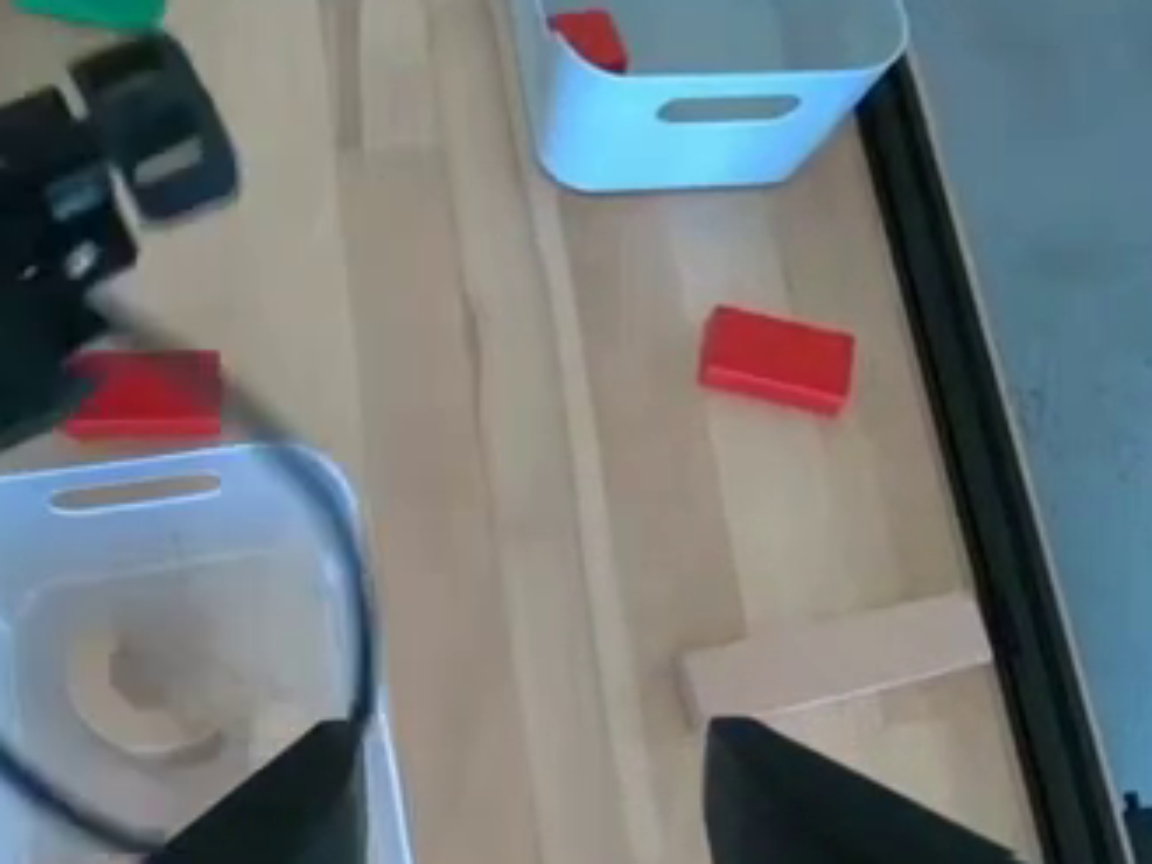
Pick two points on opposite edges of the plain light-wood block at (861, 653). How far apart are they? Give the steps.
Physical size ≈ 12.3 cm
Endpoints: (683, 695), (980, 626)
Apparent size = sqrt((980 - 683)^2 + (695 - 626)^2) = 305 px
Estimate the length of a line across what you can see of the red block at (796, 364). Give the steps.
Physical size ≈ 6.1 cm
Endpoints: (705, 343), (848, 377)
Apparent size = sqrt((848 - 705)^2 + (377 - 343)^2) = 147 px
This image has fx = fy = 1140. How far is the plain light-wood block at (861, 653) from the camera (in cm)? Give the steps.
Depth = focal length * physical size / apparent size = 1140 * 12.3 / 305 = 46.0 cm
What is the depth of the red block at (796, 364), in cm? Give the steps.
Depth = focal length * physical size / apparent size = 1140 * 6.1 / 147 = 47.3 cm
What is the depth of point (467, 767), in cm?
42.5
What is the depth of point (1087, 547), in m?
1.354
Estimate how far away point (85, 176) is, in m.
0.321
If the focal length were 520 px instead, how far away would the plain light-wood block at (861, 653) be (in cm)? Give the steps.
Depth = focal length * physical size / apparent size = 520 * 12.3 / 305 = 21.0 cm
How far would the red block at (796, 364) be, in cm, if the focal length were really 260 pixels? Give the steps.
Depth = focal length * physical size / apparent size = 260 * 6.1 / 147 = 10.8 cm
